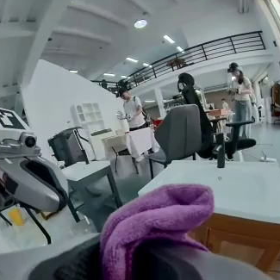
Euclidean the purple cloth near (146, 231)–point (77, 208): 1.91 metres
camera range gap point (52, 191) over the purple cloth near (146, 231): 0.05 metres
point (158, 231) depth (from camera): 0.07 metres
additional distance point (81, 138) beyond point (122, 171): 0.36 metres
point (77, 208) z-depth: 1.52 metres
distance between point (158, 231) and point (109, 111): 5.55 metres
